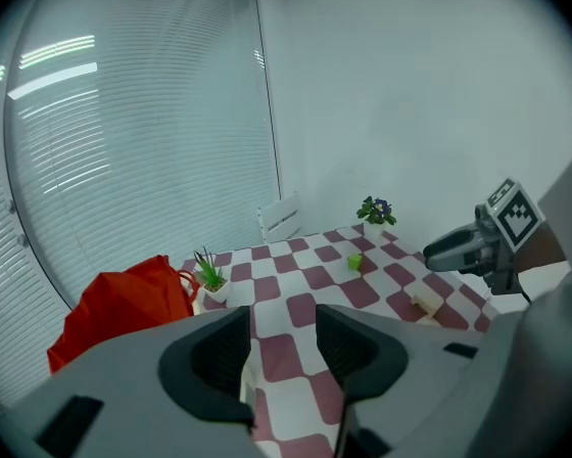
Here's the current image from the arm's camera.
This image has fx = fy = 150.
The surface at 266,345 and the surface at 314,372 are 98mm apart.
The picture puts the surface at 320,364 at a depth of 201mm.
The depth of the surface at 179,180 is 488mm.
